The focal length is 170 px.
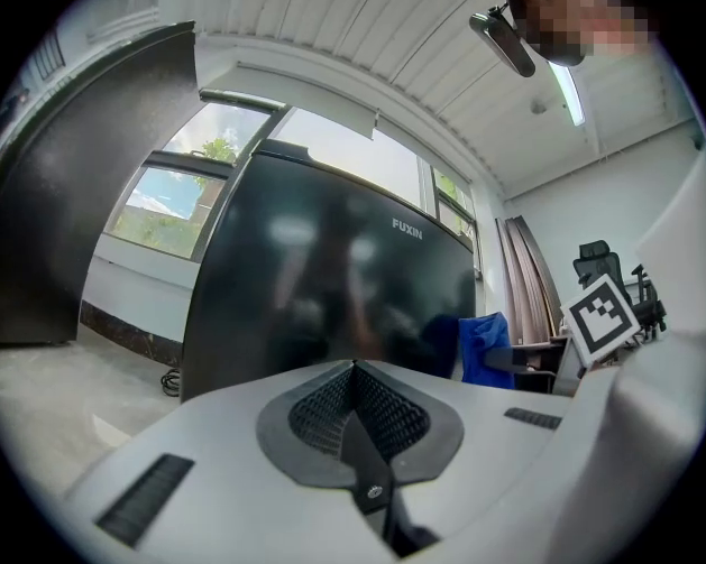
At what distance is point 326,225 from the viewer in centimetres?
16.8

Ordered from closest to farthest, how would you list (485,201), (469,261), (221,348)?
(221,348)
(469,261)
(485,201)

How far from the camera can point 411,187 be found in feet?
5.246

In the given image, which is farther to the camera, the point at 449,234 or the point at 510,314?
the point at 510,314

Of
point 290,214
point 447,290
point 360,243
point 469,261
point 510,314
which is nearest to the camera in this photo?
point 290,214

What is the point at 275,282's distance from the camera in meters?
0.142

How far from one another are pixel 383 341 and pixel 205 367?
0.566 feet

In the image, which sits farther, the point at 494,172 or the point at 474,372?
the point at 494,172

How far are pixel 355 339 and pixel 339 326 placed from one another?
0.022 m

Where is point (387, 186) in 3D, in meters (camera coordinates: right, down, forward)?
(0.326, -0.894, 1.443)

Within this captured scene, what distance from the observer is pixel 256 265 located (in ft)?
0.449

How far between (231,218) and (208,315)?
0.090m

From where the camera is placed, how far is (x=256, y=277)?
0.135m

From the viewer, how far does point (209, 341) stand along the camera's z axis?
0.112 meters

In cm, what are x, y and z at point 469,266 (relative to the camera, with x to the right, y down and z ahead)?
(22.2, -2.9, 28.5)

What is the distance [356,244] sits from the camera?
0.179m

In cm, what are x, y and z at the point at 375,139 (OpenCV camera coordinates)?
(23.9, -152.0, 147.7)

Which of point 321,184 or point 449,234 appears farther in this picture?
point 449,234

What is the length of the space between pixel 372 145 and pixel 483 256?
1925 mm

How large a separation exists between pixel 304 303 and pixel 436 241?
20.9cm

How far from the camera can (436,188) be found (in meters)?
1.688

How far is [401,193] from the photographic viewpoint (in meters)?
1.511

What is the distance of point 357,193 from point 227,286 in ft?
0.557
